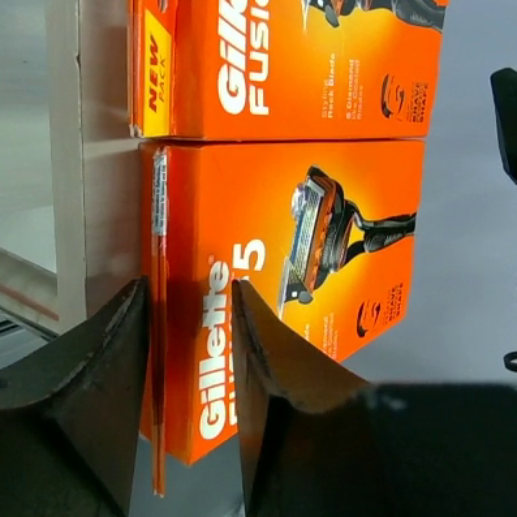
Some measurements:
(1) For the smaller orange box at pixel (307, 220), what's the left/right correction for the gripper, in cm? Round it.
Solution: Approximately 4 cm right.
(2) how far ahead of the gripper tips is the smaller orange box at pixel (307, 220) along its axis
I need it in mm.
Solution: 38 mm ahead.
